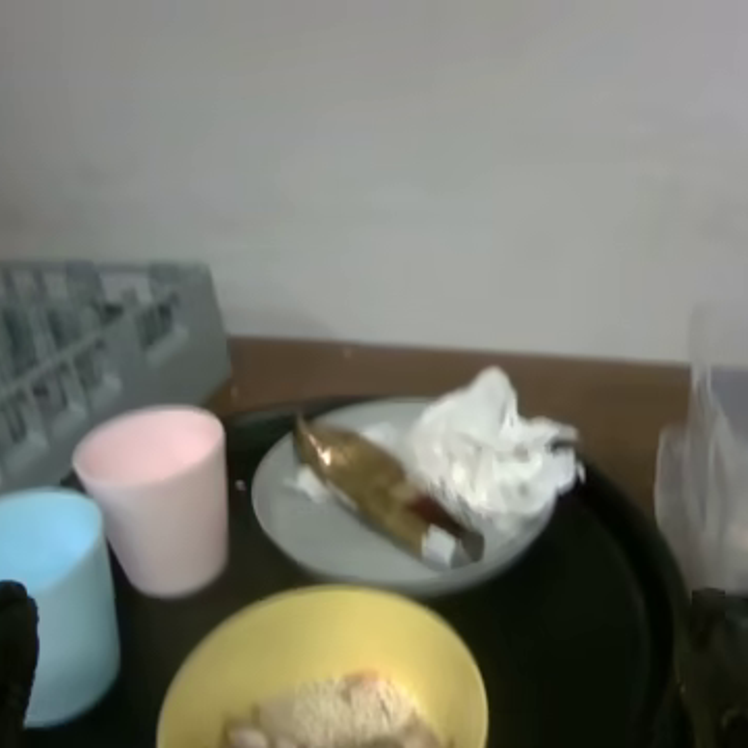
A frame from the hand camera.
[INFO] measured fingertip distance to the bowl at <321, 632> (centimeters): 22.4
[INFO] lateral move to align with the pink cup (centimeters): left: 11.8
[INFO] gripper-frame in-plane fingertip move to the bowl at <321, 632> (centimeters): left: 1.6; down: 16.1
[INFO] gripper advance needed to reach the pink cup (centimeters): 25.5
